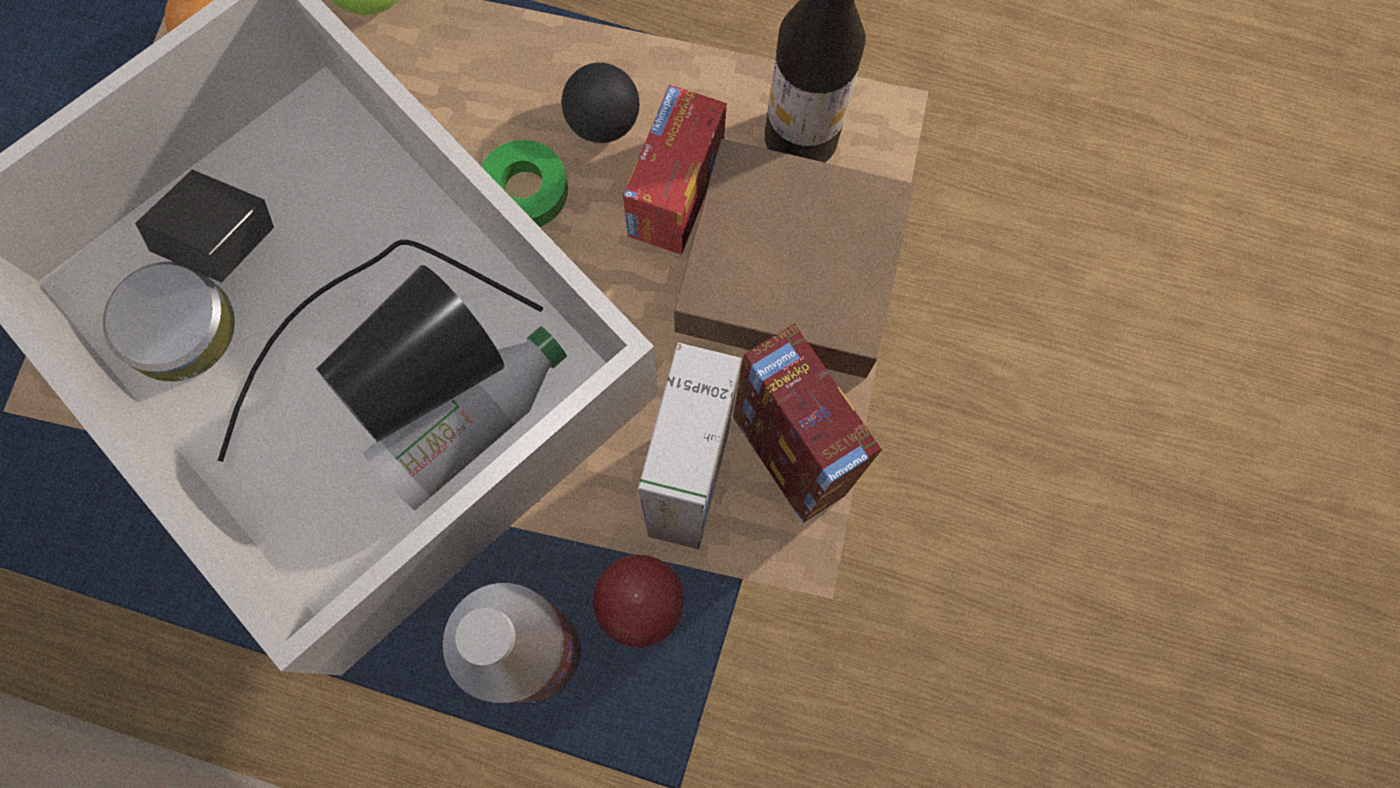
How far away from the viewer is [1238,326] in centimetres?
164.5

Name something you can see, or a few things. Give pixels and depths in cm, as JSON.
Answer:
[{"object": "cup", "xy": [410, 356], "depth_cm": 69.8}, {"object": "can", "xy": [168, 322], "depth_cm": 79.9}]

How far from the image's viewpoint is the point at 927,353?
1.627 metres

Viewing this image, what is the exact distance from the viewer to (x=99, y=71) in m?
0.896

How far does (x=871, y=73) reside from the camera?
68.90 inches

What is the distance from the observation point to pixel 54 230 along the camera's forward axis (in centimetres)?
81.6

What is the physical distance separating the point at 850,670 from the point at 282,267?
0.966 m

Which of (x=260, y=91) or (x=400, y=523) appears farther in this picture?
(x=260, y=91)

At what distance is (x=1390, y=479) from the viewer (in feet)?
5.202

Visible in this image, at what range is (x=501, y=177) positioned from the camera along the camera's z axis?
0.855m

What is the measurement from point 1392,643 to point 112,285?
162.1cm

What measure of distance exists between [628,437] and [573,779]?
0.808 metres

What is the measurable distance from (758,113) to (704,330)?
199mm

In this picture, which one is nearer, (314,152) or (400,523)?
(400,523)

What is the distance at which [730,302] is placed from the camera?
2.617 feet

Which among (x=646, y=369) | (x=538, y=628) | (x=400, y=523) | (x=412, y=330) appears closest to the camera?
(x=538, y=628)

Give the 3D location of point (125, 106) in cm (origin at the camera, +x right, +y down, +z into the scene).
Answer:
(-40.4, -20.2, 77.5)

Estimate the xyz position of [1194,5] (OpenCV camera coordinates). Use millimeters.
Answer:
(804, -632, 1792)
